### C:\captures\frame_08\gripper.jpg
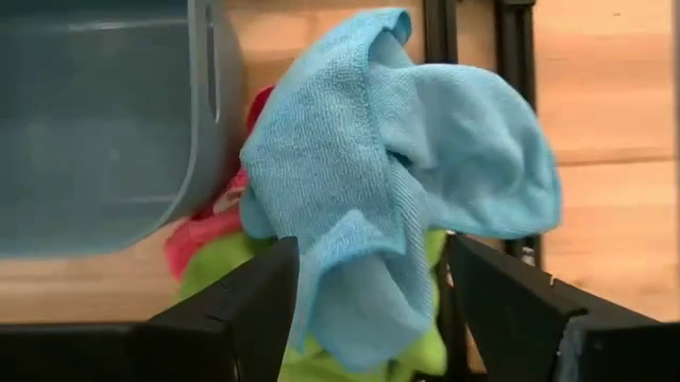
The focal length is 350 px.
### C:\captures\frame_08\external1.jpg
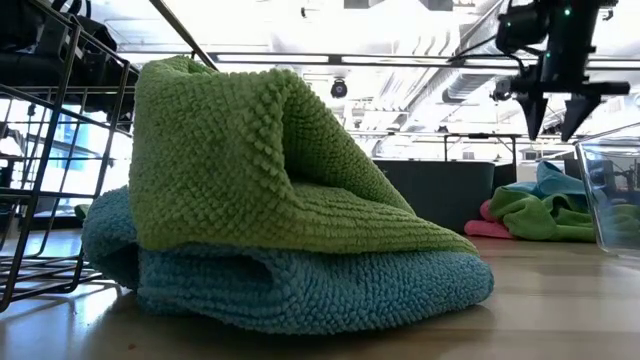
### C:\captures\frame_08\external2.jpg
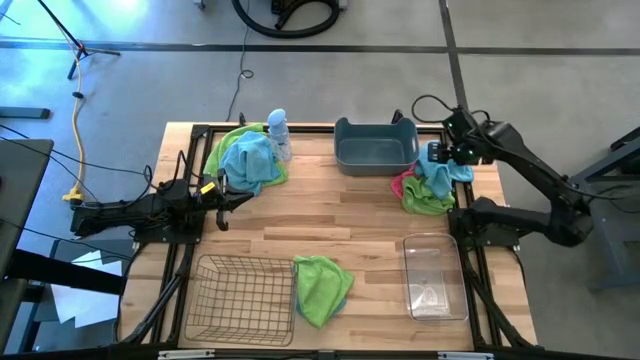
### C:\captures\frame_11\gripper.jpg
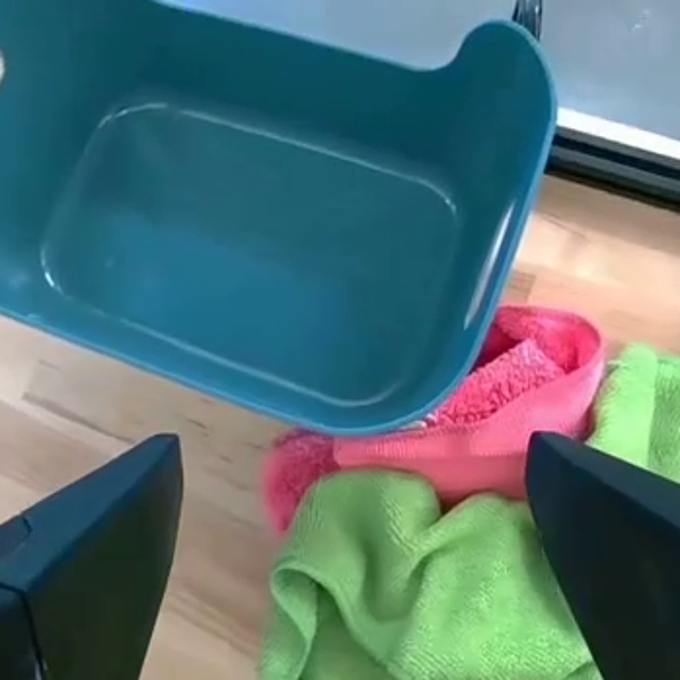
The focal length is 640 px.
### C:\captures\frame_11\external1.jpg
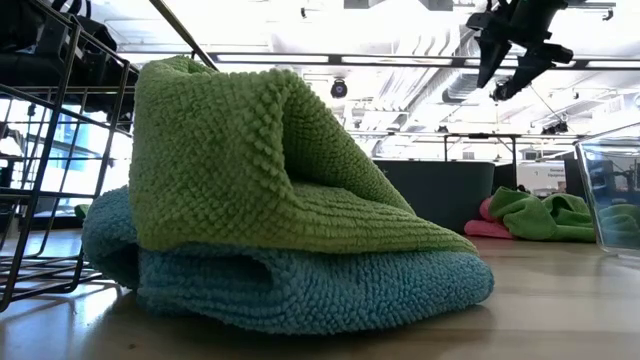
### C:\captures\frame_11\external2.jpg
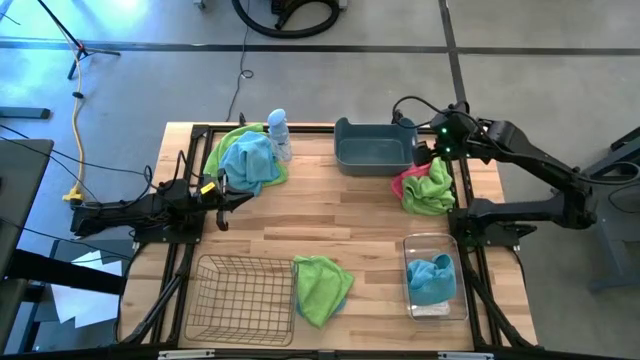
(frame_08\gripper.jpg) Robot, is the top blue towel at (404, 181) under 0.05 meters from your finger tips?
No
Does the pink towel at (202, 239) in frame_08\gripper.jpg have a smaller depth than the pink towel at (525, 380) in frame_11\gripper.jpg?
Yes
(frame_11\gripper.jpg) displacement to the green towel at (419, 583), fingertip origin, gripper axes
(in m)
Right by 0.039 meters / down by 0.135 meters / forward by 0.126 meters
